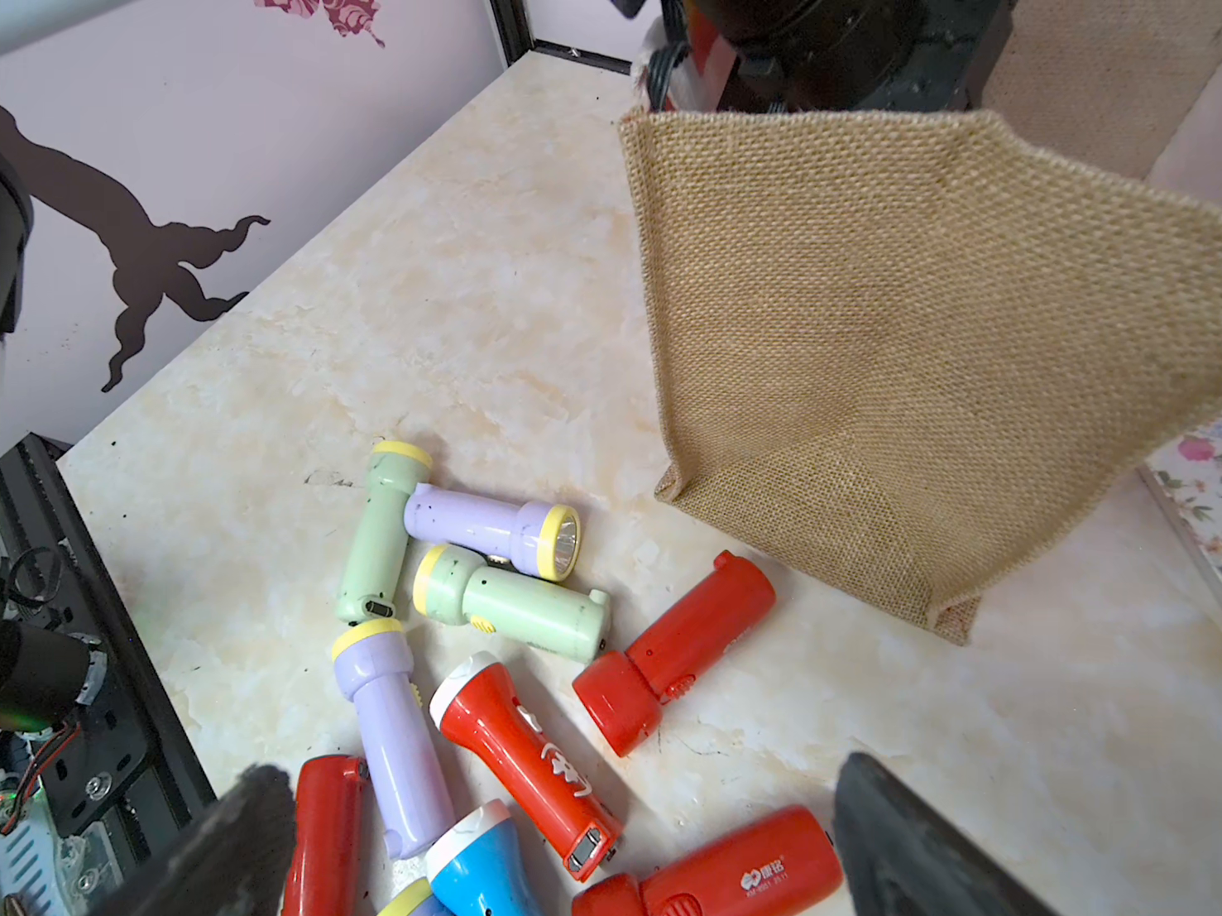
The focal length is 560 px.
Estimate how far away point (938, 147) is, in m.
0.155
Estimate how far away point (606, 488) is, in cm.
39.8
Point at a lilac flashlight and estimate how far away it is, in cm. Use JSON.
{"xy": [530, 535], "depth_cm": 34.5}
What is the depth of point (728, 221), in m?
0.196
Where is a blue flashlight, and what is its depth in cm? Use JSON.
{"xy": [476, 863], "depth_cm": 27.0}
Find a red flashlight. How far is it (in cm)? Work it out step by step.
Location: (635, 680)
Opposite edges: (594, 721), (764, 576)
Span in pixels = sqrt((764 - 594)^2 + (721 - 576)^2) = 223 px
Actual span: about 11.9 cm
Distance = focal length * actual span / span in pixels = 560 * 11.9 / 223 = 29.9 cm
